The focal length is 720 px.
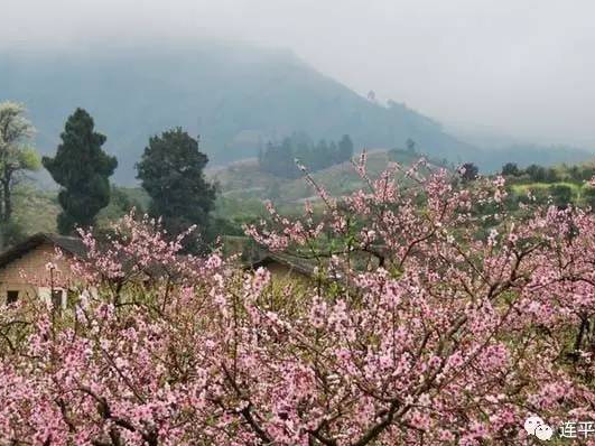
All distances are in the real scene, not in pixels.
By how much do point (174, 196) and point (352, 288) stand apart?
225 feet

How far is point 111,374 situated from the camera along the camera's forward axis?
6.33 m

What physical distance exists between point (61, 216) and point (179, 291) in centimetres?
6027

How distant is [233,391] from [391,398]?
175cm

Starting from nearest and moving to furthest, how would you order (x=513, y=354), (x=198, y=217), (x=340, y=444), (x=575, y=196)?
(x=340, y=444) < (x=513, y=354) < (x=575, y=196) < (x=198, y=217)

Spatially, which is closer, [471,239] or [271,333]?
[271,333]

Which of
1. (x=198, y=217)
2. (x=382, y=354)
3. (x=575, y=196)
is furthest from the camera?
(x=198, y=217)

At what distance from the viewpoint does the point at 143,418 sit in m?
5.26

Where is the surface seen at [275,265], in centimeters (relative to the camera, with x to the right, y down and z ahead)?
(-114, 213, 3641)

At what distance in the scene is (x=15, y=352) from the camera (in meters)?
9.30

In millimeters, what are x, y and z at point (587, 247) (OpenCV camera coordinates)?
(7224, 600, 17893)

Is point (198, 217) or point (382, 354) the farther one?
point (198, 217)

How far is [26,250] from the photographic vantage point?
40.7 meters

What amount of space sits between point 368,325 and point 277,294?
23.4ft

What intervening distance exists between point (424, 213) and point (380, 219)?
2222 millimetres

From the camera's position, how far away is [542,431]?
17.9 feet

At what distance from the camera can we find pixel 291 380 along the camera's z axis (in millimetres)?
5291

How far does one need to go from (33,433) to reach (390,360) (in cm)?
339

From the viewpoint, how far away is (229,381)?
5.52 m

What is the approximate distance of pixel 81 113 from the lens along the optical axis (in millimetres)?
71933

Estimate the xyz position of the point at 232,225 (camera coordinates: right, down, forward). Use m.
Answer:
(-7.02, 0.30, 77.61)

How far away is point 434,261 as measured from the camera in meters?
16.9

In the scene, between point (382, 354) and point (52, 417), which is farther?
point (52, 417)
